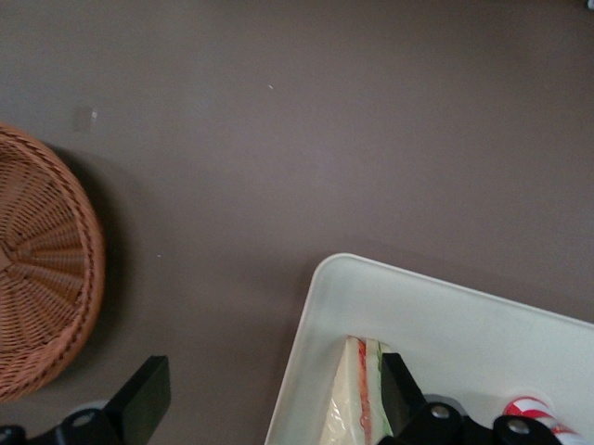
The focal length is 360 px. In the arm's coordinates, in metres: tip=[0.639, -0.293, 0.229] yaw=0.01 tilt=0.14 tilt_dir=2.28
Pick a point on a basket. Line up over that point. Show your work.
Basket: pixel (37, 279)
Where the gripper would land: (306, 264)
Gap right in the image ≈ -0.299 m
Gap up in the image ≈ -0.018 m
Image right, in the arm's axes = (cos(yaw), sin(yaw)) = (cos(0.01), sin(0.01)) = (1.000, 0.010)
Image up, in the arm's axes = (-sin(yaw), cos(yaw)) = (-0.010, 1.000)
Move = gap right · image right + gap up · image up = -0.299 · (1.000, 0.010) + (-0.018) · (-0.010, 1.000) = (-0.299, -0.021) m
Goal = tip + move = (0.639, -0.293) + (-0.299, -0.021) = (0.340, -0.314) m
Distance to move = √((-0.299)² + (-0.021)²) = 0.300 m
Lined up to begin with (within 0.02 m)? 0.300 ≥ 0.02, so no
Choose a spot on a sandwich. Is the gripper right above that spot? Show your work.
Sandwich: pixel (357, 400)
Where the gripper would land: (306, 264)
Gap right in the image ≈ 0.054 m
Gap up in the image ≈ -0.137 m
Image right, in the arm's axes = (cos(yaw), sin(yaw)) = (cos(0.01), sin(0.01)) = (1.000, 0.010)
Image up, in the arm's axes = (-sin(yaw), cos(yaw)) = (-0.010, 1.000)
Move = gap right · image right + gap up · image up = 0.054 · (1.000, 0.010) + (-0.137) · (-0.010, 1.000) = (0.055, -0.136) m
Goal = tip + move = (0.639, -0.293) + (0.055, -0.136) = (0.694, -0.429) m
Distance to move = √(0.055² + (-0.136)²) = 0.147 m
Lined up (within 0.02 m)? 0.147 ≥ 0.02, so no
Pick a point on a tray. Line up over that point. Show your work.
Tray: pixel (445, 316)
Where the gripper would land: (306, 264)
Gap right in the image ≈ 0.145 m
Gap up in the image ≈ -0.053 m
Image right, in the arm's axes = (cos(yaw), sin(yaw)) = (cos(0.01), sin(0.01)) = (1.000, 0.010)
Image up, in the arm's axes = (-sin(yaw), cos(yaw)) = (-0.010, 1.000)
Move = gap right · image right + gap up · image up = 0.145 · (1.000, 0.010) + (-0.053) · (-0.010, 1.000) = (0.146, -0.052) m
Goal = tip + move = (0.639, -0.293) + (0.146, -0.052) = (0.785, -0.345) m
Distance to move = √(0.146² + (-0.052)²) = 0.155 m
Lined up to begin with (within 0.02 m)? 0.155 ≥ 0.02, so no
